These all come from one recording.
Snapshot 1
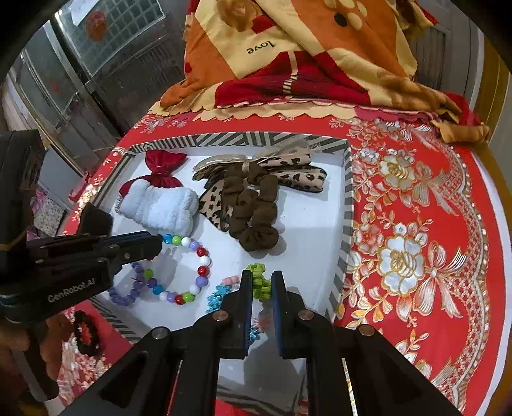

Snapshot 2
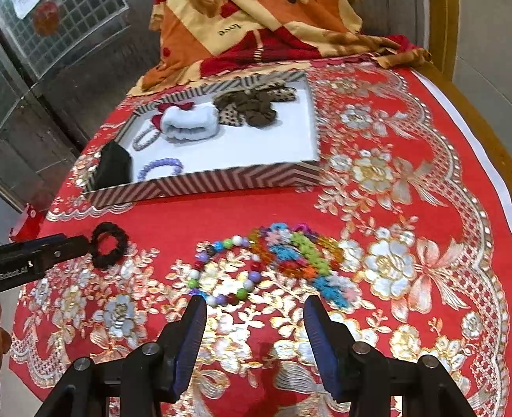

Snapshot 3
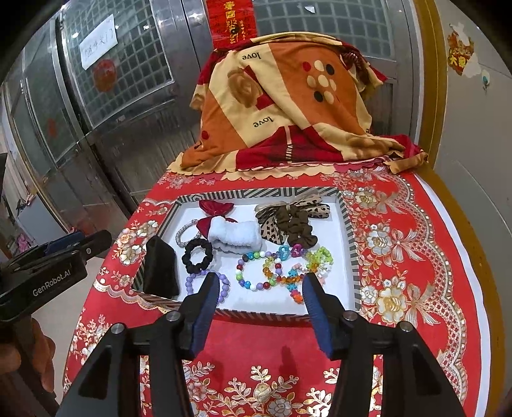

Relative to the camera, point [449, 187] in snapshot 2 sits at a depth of 208 mm.
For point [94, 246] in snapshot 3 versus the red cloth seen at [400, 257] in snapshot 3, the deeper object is the red cloth seen at [400, 257] in snapshot 3.
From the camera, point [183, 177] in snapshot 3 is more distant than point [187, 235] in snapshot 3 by 182 mm.
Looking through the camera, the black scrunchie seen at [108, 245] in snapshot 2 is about 268 mm away.
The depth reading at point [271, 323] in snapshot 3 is 232 mm.
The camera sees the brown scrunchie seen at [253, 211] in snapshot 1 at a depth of 160 mm.
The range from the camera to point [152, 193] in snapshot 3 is 505 mm.
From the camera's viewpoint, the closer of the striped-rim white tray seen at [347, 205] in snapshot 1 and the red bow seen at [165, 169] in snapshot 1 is the striped-rim white tray.
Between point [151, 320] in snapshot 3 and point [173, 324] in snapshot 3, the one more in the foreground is point [173, 324] in snapshot 3.
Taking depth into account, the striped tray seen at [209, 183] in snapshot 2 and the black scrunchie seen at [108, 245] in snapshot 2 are 157 mm apart.
